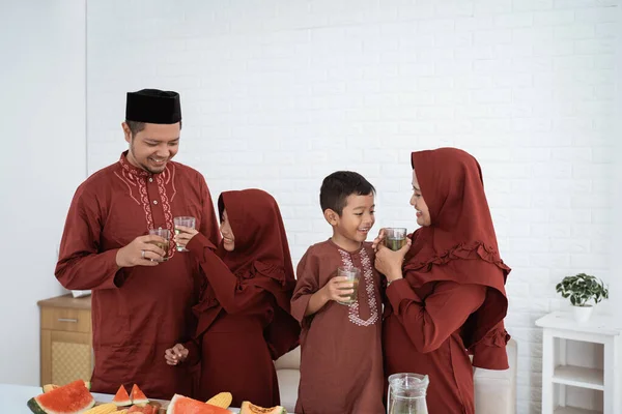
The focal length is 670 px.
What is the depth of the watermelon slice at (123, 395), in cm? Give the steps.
Edge pixels: (122, 385), (122, 406)
Actual span ≈ 6.7 cm
Span in the image = 406 - 385 = 21 px
Distance from the camera = focal length · actual span / span in the image = 670 · 6.7 / 21 = 213.8 cm
